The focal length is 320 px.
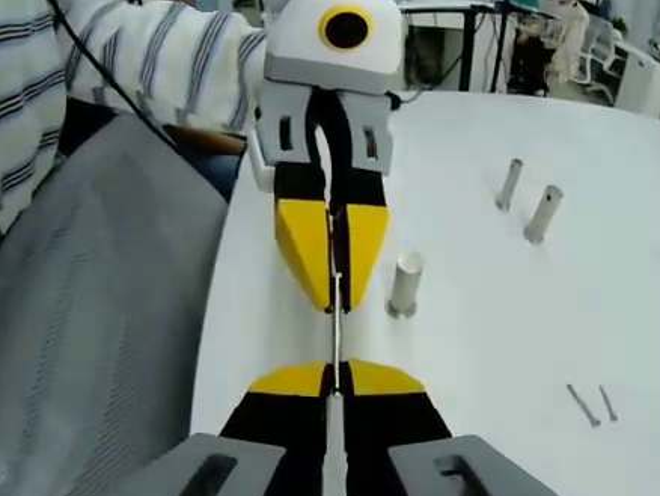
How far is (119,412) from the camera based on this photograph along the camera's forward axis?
181mm

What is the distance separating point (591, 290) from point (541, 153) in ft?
0.818

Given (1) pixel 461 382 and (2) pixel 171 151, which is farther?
(2) pixel 171 151

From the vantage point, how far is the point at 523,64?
5.122ft

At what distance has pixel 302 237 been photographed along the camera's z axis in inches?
5.10

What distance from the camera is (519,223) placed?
30.8 cm

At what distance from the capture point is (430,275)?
27.8 centimetres

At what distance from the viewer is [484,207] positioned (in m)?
0.328

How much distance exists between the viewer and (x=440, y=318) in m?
0.249

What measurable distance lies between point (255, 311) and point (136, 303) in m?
0.104

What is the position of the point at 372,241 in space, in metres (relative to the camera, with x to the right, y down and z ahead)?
(0.019, -0.003, 0.138)

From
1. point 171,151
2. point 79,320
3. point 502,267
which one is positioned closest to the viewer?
point 79,320

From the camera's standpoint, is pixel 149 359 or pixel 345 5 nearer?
pixel 345 5

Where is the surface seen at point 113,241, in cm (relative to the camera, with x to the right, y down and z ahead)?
(-18.0, -0.1, 22.1)

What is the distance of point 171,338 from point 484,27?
212.0 cm

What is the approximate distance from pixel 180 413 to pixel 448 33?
2.430m

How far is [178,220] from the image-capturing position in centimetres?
29.4

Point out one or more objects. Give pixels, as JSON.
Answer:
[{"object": "thin cotter pin", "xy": [338, 336]}]
